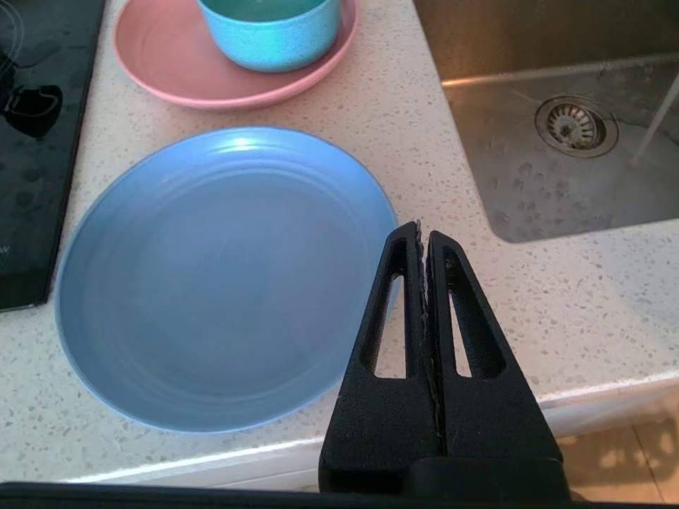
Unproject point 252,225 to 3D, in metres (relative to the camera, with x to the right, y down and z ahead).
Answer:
(-0.058, -0.020, 0.318)

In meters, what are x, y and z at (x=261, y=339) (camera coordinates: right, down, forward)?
(-0.046, 0.052, 0.281)

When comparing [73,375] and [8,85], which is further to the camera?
[8,85]

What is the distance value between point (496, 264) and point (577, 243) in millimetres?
60

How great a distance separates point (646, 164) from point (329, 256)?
0.544 m

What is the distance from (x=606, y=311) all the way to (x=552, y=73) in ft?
1.742

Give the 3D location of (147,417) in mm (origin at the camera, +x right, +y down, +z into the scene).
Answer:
(-98, 84, 243)

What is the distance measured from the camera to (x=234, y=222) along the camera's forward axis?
0.320 m

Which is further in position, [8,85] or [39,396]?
[8,85]

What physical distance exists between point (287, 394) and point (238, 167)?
16.6cm

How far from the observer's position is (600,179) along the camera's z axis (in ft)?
1.962

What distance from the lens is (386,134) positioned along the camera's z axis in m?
0.359

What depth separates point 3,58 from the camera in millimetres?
420

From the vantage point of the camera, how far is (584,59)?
0.666 metres

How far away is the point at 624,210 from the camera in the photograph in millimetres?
571

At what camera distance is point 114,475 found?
0.254 metres

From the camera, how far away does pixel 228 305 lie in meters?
0.294

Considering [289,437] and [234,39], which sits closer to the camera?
[289,437]

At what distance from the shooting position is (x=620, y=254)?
293mm

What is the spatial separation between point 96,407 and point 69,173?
7.10 inches

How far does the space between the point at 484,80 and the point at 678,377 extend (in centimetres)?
53.6
